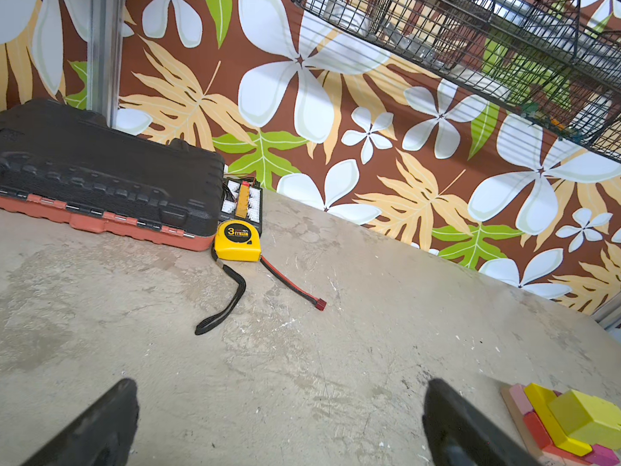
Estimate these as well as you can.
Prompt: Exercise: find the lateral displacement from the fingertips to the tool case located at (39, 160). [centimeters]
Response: 23.8 centimeters left

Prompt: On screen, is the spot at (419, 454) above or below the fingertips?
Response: below

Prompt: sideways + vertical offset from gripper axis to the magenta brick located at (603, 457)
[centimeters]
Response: 31.5 centimeters right / 22.1 centimeters down

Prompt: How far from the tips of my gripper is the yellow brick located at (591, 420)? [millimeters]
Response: 351 millimeters

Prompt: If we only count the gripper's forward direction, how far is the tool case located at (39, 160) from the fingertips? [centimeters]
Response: 23.1 centimeters

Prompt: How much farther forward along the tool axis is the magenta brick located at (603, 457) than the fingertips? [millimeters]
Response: 94 millimeters

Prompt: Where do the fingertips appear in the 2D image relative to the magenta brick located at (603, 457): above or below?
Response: above

